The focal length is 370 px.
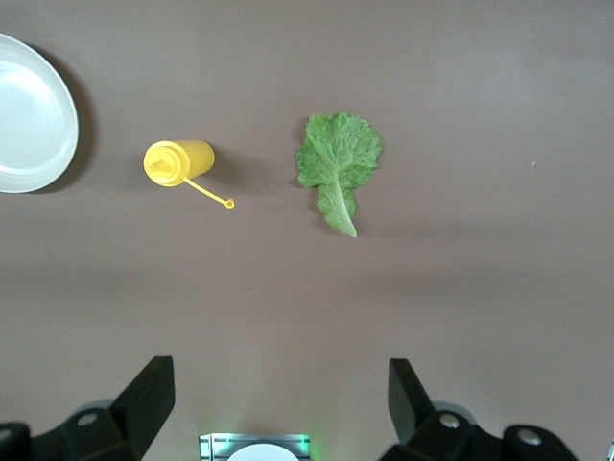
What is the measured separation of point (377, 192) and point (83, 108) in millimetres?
424

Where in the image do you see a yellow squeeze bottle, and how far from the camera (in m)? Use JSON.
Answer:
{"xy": [179, 161], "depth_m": 0.380}

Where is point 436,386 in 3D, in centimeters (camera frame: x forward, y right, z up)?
(64.3, 22.2, -26.9)

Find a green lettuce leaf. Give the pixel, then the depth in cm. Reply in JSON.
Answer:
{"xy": [338, 163], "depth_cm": 51.2}

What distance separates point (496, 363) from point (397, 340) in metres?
0.183

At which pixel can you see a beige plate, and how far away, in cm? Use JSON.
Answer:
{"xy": [28, 114], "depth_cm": 49.3}

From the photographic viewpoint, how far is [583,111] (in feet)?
1.732

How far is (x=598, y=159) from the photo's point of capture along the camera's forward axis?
0.548 metres

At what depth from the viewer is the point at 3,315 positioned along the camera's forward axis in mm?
576

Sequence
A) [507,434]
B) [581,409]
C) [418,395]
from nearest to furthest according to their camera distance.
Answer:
[507,434] → [418,395] → [581,409]

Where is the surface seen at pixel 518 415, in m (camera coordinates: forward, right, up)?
(0.666, 0.379, -0.332)

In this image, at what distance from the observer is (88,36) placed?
18.78 inches

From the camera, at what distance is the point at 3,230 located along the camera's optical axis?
540mm

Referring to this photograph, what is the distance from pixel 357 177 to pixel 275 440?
19.15 inches

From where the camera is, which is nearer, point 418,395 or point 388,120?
point 418,395

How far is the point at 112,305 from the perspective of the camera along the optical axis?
579 mm

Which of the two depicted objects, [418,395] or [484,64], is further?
[484,64]

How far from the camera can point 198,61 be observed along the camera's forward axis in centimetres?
49.1

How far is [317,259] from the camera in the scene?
572 millimetres

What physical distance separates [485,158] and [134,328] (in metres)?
0.601
